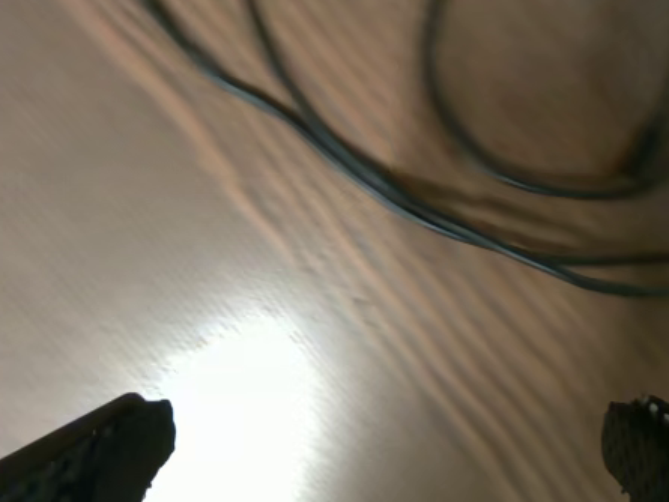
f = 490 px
hey which is further back, pixel [578, 32] or pixel [45, 493] -> pixel [578, 32]
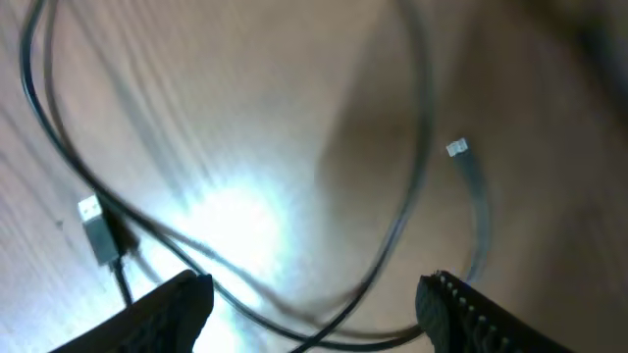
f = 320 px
hey which is further back, pixel [559, 92] or pixel [94, 332] -> pixel [559, 92]
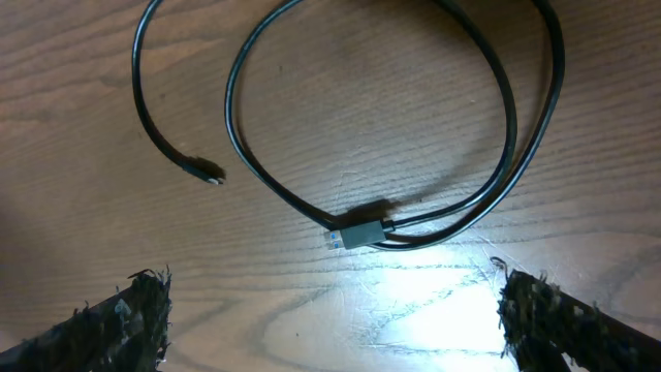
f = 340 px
hey which is further back, pixel [60, 121] or pixel [348, 214] -> pixel [60, 121]
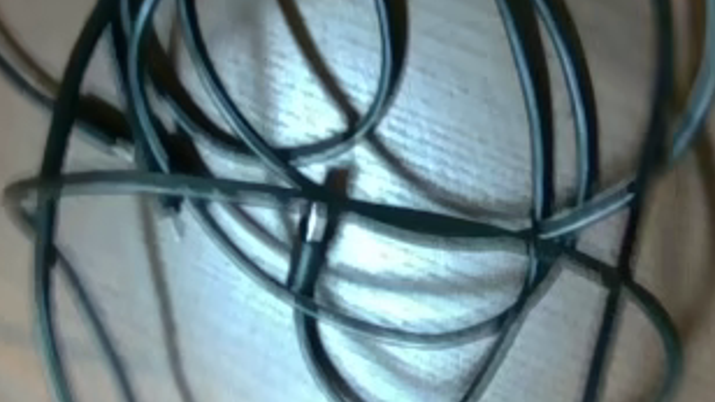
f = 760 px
hey which is further back, pixel [319, 42] or pixel [191, 321] -> pixel [191, 321]
